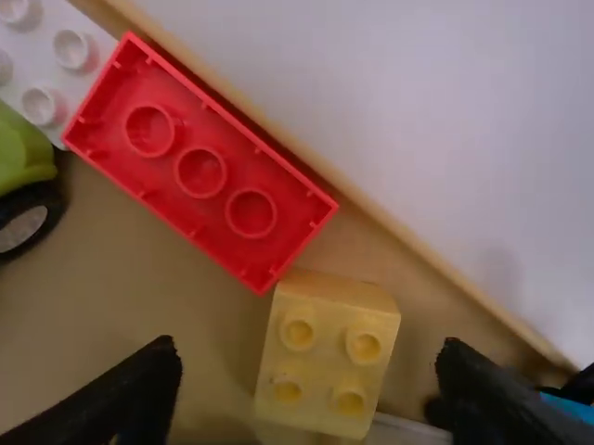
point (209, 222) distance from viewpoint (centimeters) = 9.6
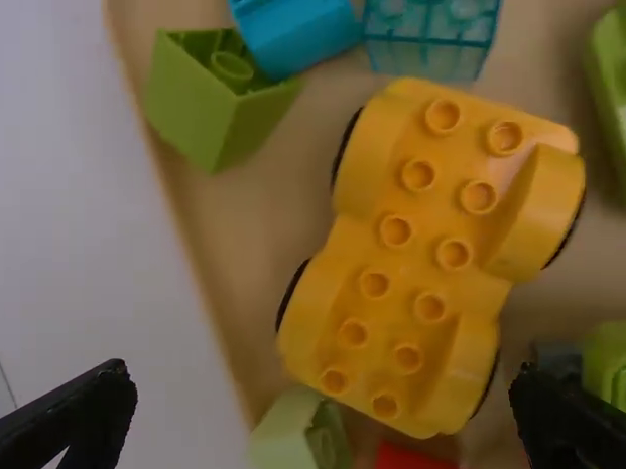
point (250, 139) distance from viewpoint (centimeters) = 13.3
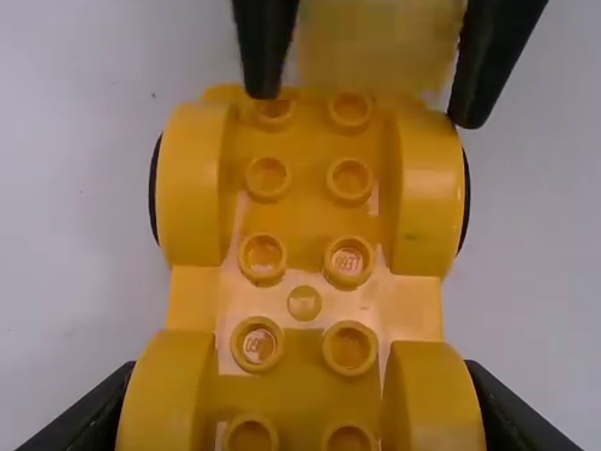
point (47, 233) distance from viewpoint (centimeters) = 11.3
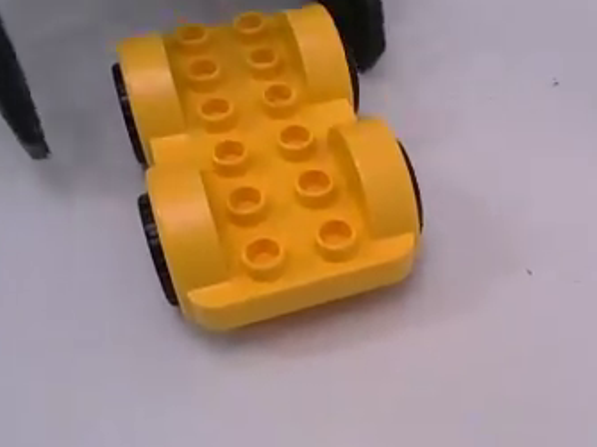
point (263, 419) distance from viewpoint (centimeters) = 15.2
